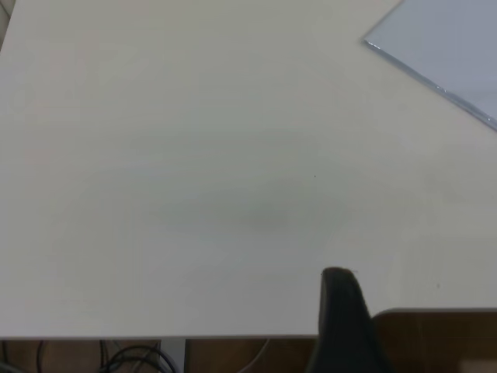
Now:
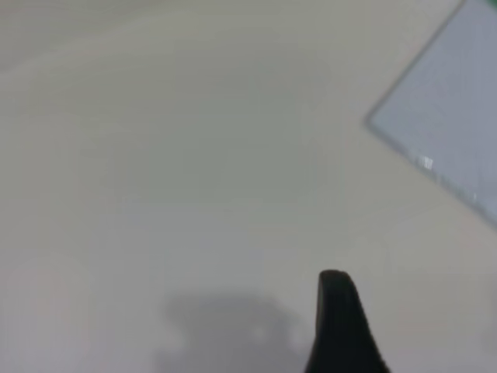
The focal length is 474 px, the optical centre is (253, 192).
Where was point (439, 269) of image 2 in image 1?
[433, 160]
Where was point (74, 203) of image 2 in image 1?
[85, 96]
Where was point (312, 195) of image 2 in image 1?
[311, 97]
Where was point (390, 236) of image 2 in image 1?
[386, 132]
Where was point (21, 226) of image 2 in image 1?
[31, 113]
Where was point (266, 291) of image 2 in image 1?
[265, 175]
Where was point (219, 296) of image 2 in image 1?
[218, 179]
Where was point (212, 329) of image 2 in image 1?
[210, 207]
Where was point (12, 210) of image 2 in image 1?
[24, 100]
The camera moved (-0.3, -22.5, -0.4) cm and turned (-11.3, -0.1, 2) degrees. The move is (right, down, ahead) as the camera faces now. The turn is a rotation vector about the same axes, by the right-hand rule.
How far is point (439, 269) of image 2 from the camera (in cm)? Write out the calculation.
Match in image 1: (433, 160)
Lens distortion: small
Corrected for the turn = (433, 160) rotated by (11.3, 0.1, -2) degrees = (437, 57)
Disparity in y = 57 - 269 = -212 px
Pixels from centre = 57 - 192 = -135 px
Depth = (focal length × move down - pixels from centre × move ahead) / disparity = (474 × (-22.5) - (-135) × (-0.4)) / (-212) = (-10665 - 54) / (-212) = -10719 / (-212) = 50.6 cm
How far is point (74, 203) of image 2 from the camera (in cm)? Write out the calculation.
Match in image 1: (85, 96)
Lens distortion: small
Corrected for the turn = (85, 96) rotated by (11.3, 0.1, -2) degrees = (71, 0)
Disparity in y = 0 - 203 = -203 px
Pixels from centre = 0 - 192 = -192 px
Depth = (focal length × move down - pixels from centre × move ahead) / disparity = (474 × (-22.5) - (-192) × (-0.4)) / (-203) = (-10665 - 76.8) / (-203) = -10741.8 / (-203) = 52.9 cm
